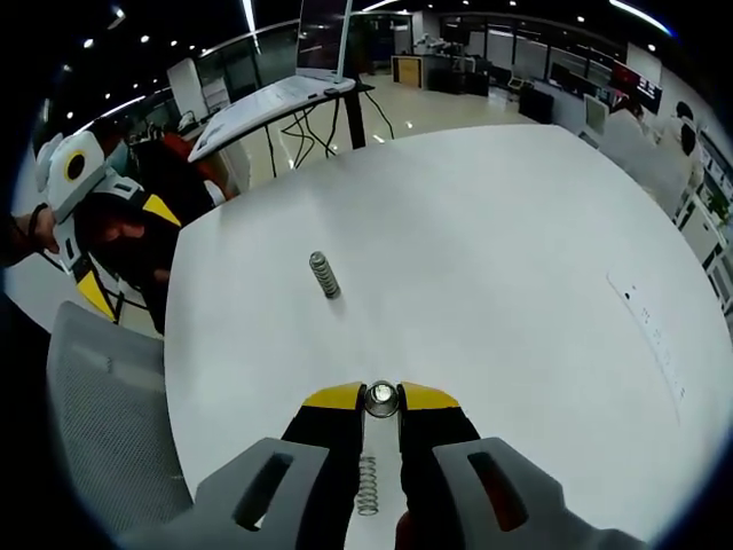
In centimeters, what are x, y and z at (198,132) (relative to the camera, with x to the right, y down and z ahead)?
(-128.7, -107.8, 115.9)

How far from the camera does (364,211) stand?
1.023 feet

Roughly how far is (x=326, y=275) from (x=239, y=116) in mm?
333

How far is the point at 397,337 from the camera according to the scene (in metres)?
0.21

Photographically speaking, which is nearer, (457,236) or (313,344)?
(313,344)

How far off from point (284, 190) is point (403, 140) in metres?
0.26

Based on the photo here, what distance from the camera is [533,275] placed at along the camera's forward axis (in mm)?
233

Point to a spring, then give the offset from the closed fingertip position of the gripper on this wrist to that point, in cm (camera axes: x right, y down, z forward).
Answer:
[326,275], offset (-4.7, -6.6, 8.4)

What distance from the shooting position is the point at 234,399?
0.603 feet

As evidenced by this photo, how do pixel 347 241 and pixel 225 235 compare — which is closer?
pixel 347 241

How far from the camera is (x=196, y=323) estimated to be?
0.23 metres

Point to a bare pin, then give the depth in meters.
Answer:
(383, 398), 0.102 meters

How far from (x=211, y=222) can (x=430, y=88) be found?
15.926 ft

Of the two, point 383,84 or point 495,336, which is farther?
point 383,84

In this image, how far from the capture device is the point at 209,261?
292 millimetres

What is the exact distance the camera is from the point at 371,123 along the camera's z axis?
2495 mm

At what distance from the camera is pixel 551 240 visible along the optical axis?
10.22 inches

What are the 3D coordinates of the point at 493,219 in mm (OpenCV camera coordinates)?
(154, -80, 286)

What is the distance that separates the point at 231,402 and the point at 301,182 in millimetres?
343
